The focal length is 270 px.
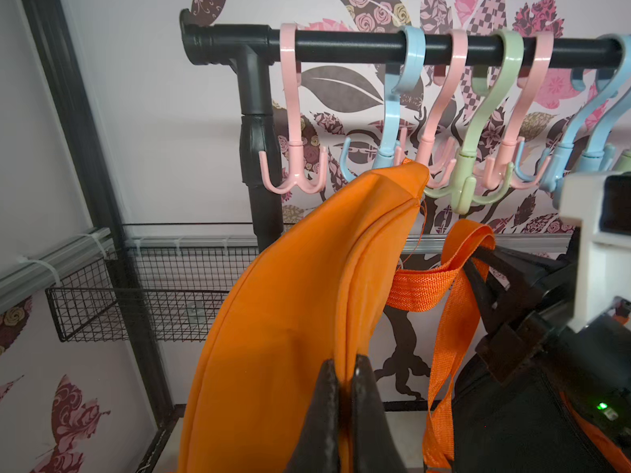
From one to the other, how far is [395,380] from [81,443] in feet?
2.068

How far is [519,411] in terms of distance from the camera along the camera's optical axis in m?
0.332

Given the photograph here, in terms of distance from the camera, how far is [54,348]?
1.503ft

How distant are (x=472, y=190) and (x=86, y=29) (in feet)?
1.878

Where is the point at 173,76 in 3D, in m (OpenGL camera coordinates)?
(-0.222, 0.238, -0.438)

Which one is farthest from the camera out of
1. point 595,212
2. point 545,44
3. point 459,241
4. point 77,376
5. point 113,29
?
point 77,376

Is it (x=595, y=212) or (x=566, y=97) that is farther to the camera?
(x=566, y=97)

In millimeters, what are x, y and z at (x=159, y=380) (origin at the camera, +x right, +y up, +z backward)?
(-357, -311, -672)

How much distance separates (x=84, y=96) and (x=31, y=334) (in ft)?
1.104

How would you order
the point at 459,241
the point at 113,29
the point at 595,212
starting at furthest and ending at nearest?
1. the point at 113,29
2. the point at 459,241
3. the point at 595,212

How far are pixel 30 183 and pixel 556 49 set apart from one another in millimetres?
616

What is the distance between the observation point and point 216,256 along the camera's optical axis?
1.836ft

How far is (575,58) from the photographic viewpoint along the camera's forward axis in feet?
0.570

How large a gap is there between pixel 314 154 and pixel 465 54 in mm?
332

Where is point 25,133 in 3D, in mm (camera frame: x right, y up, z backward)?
(-394, 132, -400)

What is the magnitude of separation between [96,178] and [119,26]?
22.0 centimetres

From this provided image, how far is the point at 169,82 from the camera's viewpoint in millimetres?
442

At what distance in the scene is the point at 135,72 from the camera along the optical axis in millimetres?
438

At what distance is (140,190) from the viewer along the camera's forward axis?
1.685 ft

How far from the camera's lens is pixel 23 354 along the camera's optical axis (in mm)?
414

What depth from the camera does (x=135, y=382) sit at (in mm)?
638

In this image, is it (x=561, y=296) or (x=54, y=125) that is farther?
(x=54, y=125)

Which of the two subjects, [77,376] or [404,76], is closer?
[404,76]
